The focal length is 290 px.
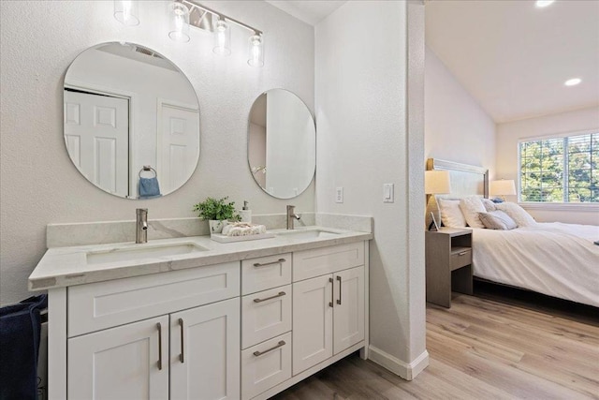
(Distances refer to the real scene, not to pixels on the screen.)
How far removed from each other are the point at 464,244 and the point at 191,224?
2.89 meters

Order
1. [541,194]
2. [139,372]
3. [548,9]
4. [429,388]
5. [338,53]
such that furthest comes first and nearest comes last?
[541,194], [548,9], [338,53], [429,388], [139,372]

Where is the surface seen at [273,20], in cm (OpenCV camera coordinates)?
(-20, -139, 220)

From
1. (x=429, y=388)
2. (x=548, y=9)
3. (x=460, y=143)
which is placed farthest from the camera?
(x=460, y=143)

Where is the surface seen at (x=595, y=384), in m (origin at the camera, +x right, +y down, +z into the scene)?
(1.74, 1.08, 1.68)

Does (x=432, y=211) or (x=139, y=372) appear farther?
(x=432, y=211)

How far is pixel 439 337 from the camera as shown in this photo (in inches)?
88.7

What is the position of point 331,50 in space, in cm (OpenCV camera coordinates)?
(26, -120, 228)

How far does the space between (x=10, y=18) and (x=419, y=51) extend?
217 cm

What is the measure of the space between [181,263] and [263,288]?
0.44 m

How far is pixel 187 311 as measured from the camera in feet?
3.87

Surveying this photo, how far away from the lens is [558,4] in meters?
2.90

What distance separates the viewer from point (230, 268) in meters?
1.31

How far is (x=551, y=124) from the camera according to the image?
486cm

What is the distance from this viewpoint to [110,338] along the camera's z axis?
1016 mm

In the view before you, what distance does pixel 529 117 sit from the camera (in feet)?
16.5

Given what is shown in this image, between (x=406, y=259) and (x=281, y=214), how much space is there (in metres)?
0.97

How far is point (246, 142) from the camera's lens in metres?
2.06

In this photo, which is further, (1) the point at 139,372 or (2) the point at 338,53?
(2) the point at 338,53

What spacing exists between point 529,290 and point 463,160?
202 centimetres

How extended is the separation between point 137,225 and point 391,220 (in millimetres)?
1496

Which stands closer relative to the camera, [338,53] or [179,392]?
[179,392]

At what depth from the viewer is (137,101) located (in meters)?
1.62
